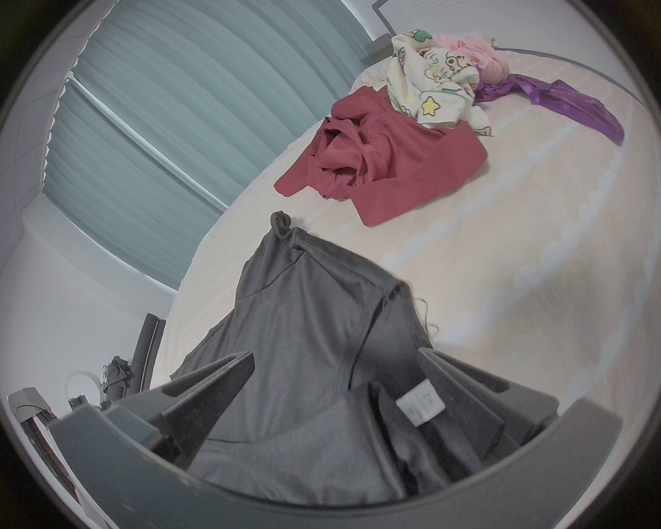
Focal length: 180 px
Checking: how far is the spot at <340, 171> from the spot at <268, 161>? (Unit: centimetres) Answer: 136cm
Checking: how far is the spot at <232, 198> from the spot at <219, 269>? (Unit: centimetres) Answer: 124cm
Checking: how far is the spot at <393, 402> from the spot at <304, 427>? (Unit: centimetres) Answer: 8cm
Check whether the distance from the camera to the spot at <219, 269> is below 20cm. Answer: no
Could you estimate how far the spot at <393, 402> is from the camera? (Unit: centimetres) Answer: 9cm
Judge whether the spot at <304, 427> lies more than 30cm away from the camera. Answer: no
